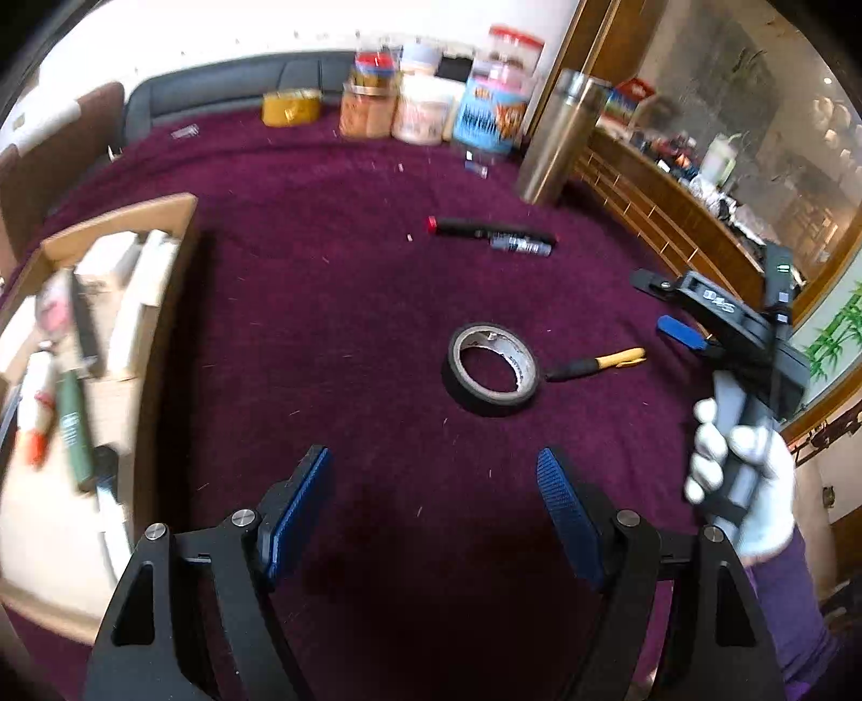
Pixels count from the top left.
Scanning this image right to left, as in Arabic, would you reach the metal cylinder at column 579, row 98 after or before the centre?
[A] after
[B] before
B
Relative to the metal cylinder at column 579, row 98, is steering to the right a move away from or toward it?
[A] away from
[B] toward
B
